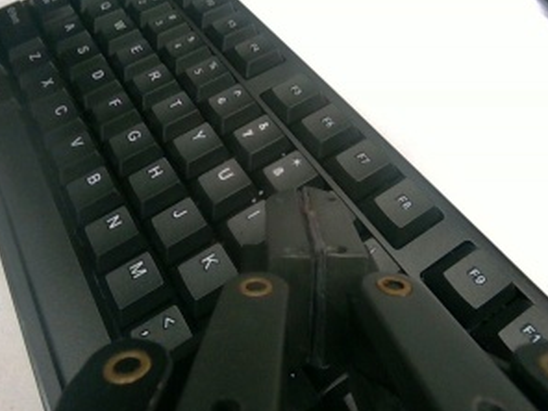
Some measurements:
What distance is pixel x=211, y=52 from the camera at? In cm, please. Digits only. 16.2
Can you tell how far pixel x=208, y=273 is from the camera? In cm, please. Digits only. 11.4
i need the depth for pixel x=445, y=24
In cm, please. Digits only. 19.4
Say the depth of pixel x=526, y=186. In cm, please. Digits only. 15.0
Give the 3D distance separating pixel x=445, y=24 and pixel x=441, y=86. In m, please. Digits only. 0.042
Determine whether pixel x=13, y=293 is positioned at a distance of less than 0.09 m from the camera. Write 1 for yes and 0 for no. 0
